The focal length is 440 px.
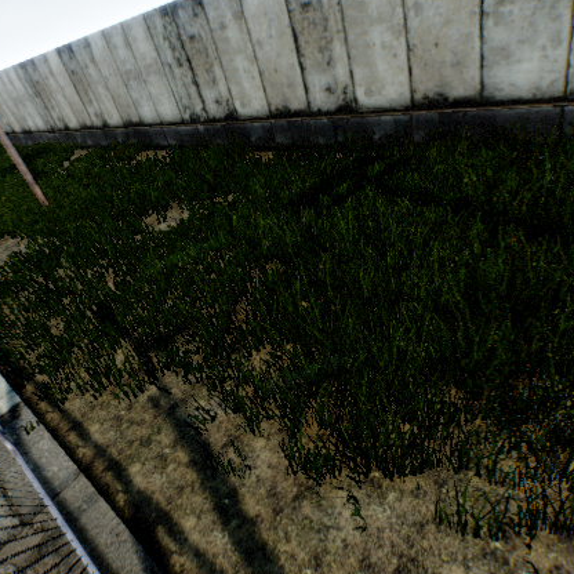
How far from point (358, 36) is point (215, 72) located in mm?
4246

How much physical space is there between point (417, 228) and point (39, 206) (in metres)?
11.3

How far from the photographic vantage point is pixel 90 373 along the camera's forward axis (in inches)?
221

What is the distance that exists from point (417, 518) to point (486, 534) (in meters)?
0.49

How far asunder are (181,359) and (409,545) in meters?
3.42

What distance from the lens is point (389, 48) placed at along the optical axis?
8.32 metres

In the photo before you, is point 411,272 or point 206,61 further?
point 206,61

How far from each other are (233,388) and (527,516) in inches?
122

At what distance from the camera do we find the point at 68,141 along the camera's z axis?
1945cm

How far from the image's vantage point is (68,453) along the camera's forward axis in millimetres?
4997

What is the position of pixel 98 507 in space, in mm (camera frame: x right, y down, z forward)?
(-1867, 2170, 4108)

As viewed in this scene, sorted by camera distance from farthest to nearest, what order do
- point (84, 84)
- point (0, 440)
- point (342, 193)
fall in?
1. point (84, 84)
2. point (342, 193)
3. point (0, 440)

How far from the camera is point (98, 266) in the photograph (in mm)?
8286

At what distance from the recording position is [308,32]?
29.8 ft

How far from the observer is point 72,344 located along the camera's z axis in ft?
20.4

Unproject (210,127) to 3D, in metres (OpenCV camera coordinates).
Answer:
(-2.26, -4.54, 12.64)

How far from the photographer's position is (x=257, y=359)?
18.1ft

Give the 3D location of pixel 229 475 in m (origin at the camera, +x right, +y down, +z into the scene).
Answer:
(-0.59, 1.87, 4.29)

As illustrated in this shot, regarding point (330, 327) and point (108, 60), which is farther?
point (108, 60)

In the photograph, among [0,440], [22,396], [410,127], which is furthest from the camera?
[410,127]

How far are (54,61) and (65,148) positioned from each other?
3.51 meters

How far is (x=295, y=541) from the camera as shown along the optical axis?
3.65m
